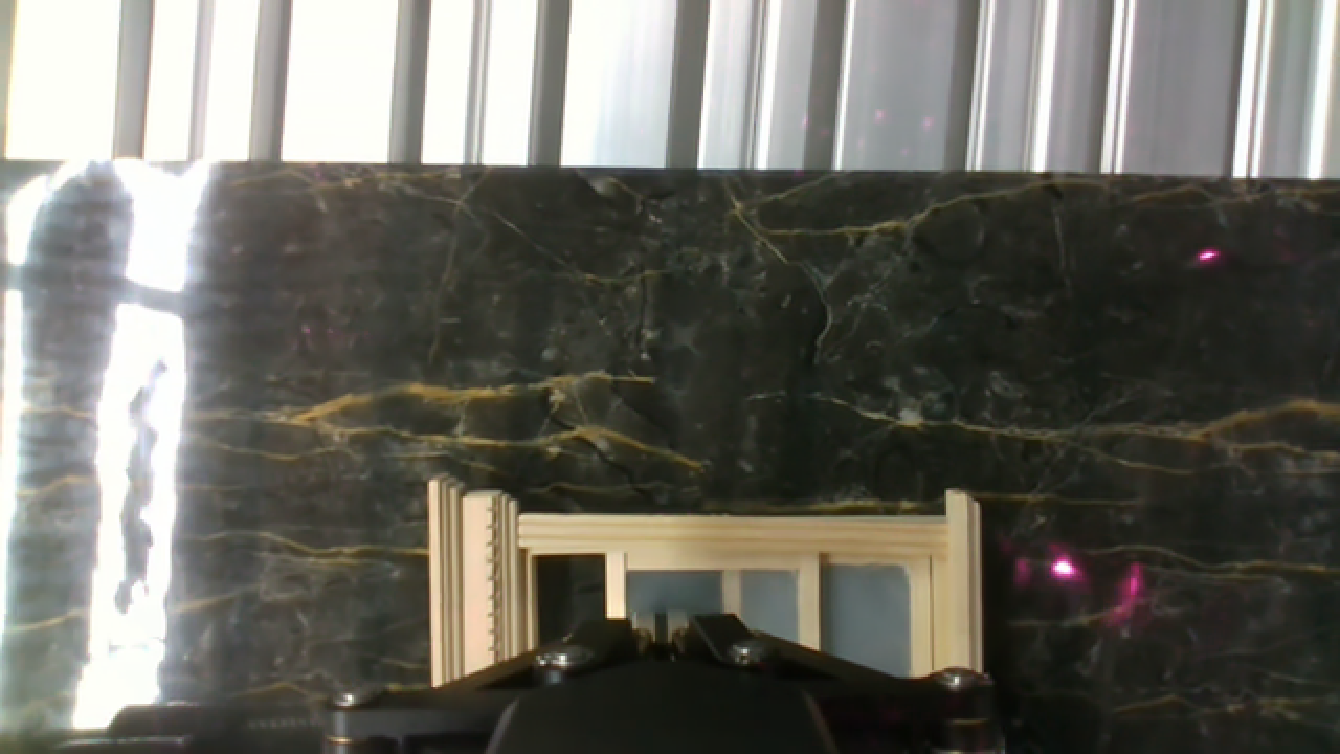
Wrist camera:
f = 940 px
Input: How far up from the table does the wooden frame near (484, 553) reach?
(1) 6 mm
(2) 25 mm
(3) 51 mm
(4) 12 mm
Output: (2)
